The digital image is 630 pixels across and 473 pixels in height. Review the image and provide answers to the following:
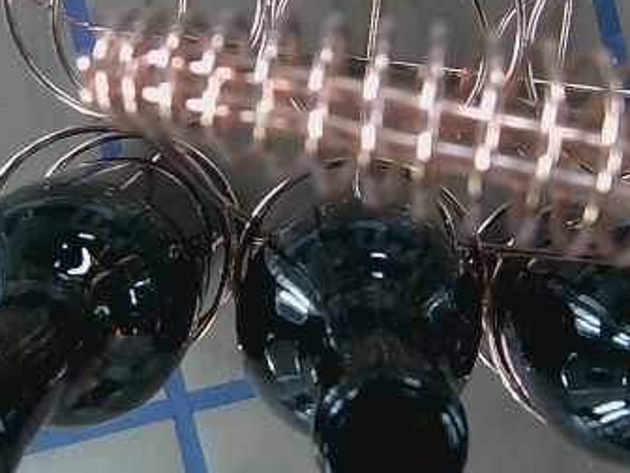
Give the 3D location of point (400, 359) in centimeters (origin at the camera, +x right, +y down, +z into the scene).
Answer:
(1.6, 2.3, 16.3)

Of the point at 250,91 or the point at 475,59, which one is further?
the point at 475,59

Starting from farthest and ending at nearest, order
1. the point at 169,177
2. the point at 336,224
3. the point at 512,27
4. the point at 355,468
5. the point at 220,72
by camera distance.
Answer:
the point at 512,27 > the point at 169,177 > the point at 336,224 > the point at 355,468 > the point at 220,72

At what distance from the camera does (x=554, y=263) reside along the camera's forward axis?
259 mm

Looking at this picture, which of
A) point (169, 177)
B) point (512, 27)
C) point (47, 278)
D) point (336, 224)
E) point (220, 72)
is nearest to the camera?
point (220, 72)

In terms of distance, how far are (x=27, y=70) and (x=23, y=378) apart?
0.256 metres

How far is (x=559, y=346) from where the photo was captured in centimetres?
25.0

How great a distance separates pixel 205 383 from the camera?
0.406 metres

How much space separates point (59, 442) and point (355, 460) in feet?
0.950

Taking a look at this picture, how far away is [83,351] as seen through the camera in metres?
0.204

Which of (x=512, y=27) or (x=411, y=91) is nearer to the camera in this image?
(x=411, y=91)

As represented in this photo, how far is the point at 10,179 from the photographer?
0.397 metres

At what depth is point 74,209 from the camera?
0.794 ft

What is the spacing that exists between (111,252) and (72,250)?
0.010m

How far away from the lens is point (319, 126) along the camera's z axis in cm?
8.9

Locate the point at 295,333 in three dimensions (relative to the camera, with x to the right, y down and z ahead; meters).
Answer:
(-0.005, 0.026, 0.235)

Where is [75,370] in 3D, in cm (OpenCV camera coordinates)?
(-5.4, 3.0, 19.8)

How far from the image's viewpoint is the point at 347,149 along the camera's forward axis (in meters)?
0.092

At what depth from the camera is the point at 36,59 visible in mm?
394

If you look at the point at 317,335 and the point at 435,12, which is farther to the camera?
the point at 435,12

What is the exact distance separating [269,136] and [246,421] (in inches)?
13.05

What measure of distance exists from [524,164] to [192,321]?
171mm
